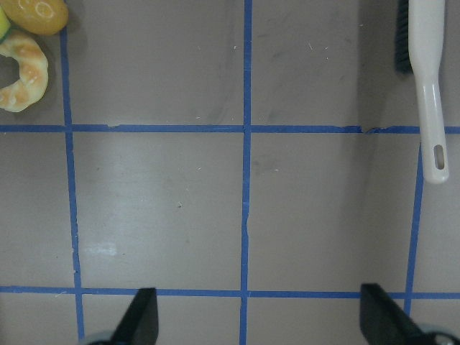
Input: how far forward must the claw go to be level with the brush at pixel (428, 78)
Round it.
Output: Roughly 0.24 meters.
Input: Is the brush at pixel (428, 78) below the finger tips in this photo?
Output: No.
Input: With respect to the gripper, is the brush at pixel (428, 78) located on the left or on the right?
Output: Right.
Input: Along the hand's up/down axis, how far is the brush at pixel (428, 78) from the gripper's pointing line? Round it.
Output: Up by 0.14 meters.
